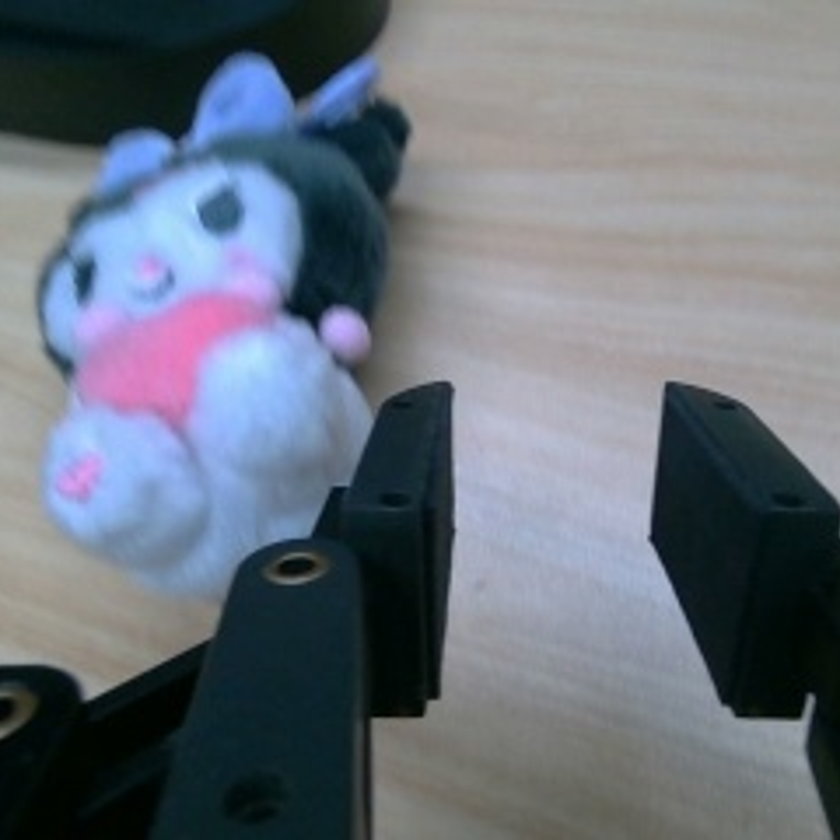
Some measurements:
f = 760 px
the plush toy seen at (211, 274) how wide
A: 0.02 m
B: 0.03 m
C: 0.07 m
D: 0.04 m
C
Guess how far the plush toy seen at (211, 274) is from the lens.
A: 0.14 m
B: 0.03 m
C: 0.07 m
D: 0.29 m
A
